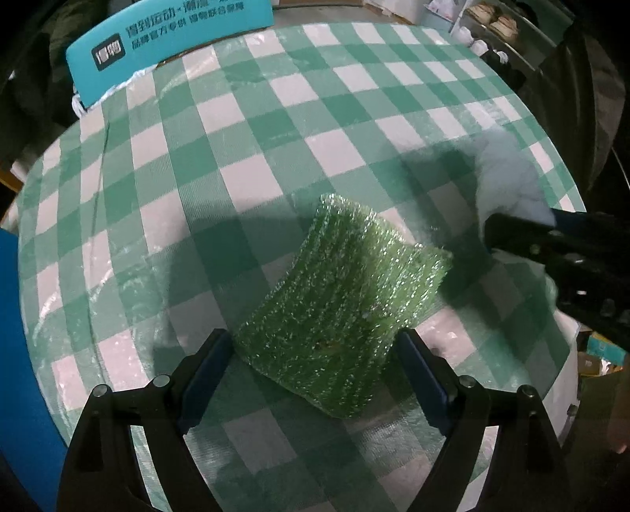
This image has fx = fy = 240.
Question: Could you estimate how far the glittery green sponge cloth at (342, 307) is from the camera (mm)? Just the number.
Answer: 114

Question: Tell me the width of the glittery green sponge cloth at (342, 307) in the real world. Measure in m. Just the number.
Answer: 0.063

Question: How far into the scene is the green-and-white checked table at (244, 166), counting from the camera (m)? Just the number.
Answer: 0.139

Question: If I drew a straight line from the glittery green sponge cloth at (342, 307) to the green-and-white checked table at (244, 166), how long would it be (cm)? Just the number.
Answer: 10.4

